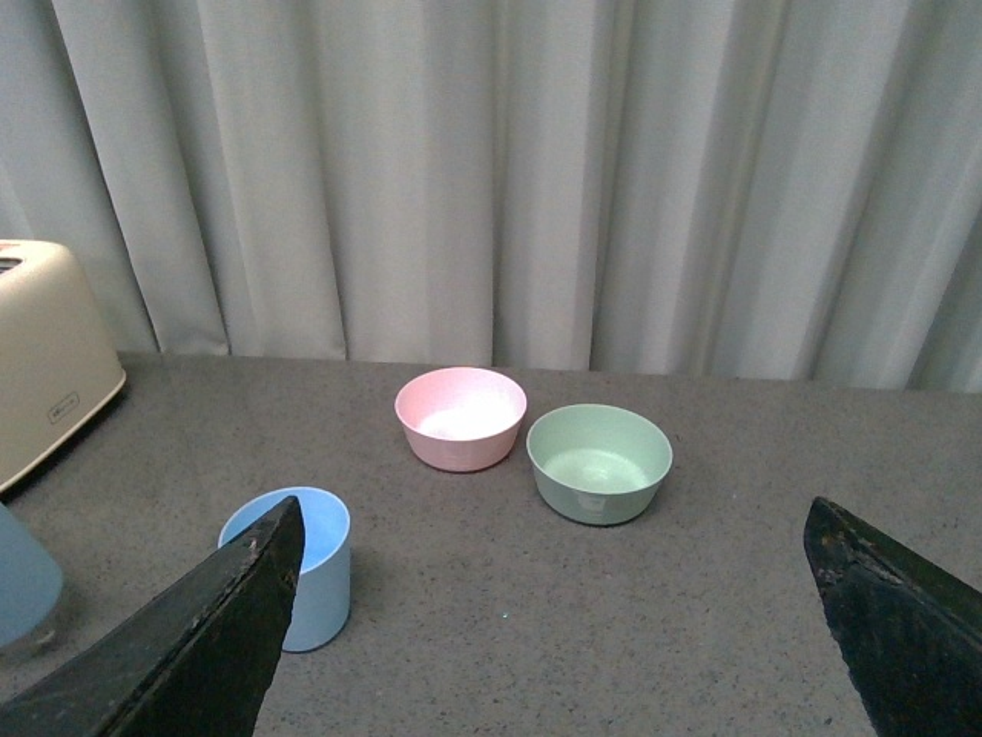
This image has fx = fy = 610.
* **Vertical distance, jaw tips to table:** 28.2 centimetres
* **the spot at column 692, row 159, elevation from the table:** 23.6 centimetres
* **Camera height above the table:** 35.2 centimetres
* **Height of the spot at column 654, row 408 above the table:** 0.0 centimetres
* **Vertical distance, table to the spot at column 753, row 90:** 29.6 centimetres
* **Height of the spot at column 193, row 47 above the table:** 32.8 centimetres
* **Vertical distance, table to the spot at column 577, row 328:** 5.1 centimetres
